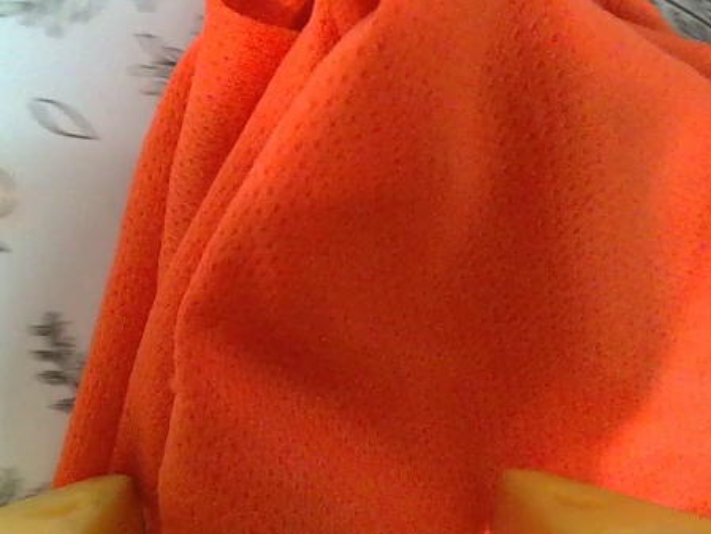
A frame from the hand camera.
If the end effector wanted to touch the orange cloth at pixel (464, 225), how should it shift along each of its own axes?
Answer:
Right 0.021 m, up 0.039 m and forward 0.013 m.
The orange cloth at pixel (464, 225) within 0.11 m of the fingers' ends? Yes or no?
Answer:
Yes.
